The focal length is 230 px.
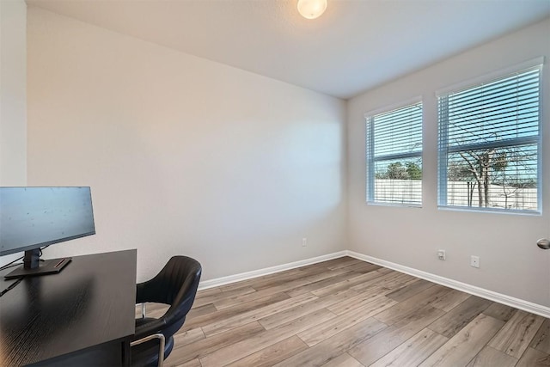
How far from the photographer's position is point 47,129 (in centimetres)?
200

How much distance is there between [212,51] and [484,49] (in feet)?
9.68

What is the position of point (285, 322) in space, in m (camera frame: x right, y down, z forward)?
(0.10, 1.24, 2.04)

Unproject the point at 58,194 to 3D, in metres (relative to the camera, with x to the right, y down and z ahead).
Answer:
(-1.29, 0.07, 1.38)

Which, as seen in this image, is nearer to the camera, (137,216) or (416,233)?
(137,216)

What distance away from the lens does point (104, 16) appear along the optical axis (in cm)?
207

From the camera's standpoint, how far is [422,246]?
9.89 feet

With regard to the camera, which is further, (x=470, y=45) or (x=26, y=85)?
(x=470, y=45)

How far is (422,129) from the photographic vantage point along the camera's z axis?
119 inches

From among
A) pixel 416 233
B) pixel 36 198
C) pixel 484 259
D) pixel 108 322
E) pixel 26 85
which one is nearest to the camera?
pixel 108 322

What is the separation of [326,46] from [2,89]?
2748 mm

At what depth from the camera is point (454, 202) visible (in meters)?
2.74

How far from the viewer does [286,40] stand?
94.4 inches

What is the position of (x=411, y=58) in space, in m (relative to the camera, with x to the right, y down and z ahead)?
(1.62, -1.48, 2.74)

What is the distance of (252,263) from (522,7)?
368cm

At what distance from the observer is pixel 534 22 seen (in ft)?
7.04

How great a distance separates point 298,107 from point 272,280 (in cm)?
249

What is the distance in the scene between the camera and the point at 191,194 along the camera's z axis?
8.70 feet

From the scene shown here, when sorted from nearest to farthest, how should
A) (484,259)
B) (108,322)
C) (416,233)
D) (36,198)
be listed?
(108,322) < (36,198) < (484,259) < (416,233)

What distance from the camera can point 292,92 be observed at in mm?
3416

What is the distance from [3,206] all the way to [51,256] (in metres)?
1.21

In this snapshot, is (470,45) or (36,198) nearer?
(36,198)

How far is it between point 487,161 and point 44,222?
378 cm
